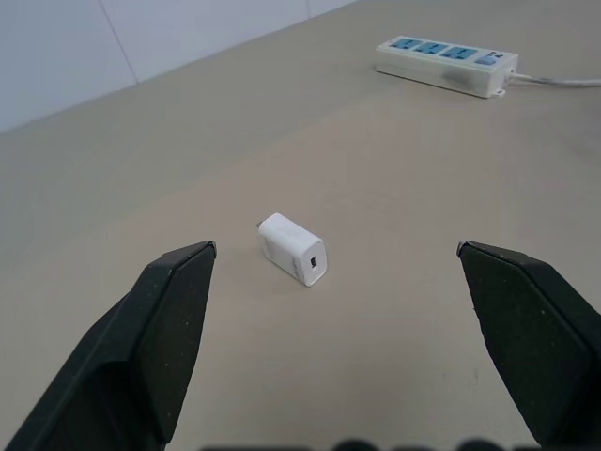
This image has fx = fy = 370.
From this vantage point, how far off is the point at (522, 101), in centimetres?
37 cm.

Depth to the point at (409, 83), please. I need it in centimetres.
45 cm.

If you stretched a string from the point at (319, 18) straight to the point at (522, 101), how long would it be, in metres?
0.49 m.

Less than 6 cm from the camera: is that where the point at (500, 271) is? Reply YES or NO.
NO.

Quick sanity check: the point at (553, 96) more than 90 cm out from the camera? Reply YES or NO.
NO.

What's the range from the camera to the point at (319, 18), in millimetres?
728 mm.

